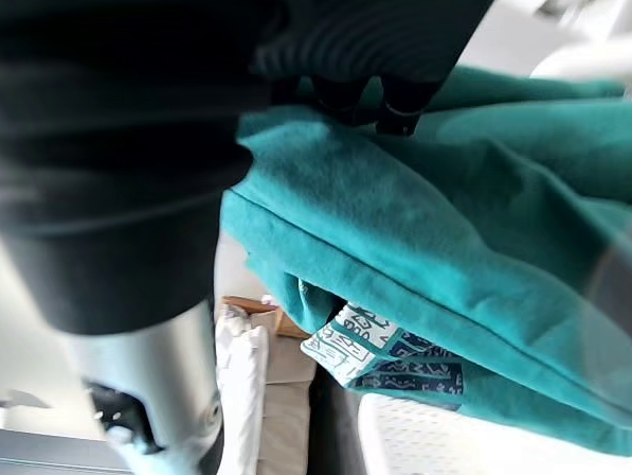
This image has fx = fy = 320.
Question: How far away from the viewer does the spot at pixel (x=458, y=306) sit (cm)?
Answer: Roughly 10.4 cm from the viewpoint.

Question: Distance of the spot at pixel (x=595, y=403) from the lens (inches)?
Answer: I'd say 4.7 in.

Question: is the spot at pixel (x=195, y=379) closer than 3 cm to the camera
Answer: no

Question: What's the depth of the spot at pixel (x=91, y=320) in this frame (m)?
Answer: Approximately 0.060 m.

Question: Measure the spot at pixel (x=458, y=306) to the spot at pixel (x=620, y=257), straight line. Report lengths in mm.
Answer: 72 mm or so.

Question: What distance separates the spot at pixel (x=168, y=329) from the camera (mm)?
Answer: 66 mm.

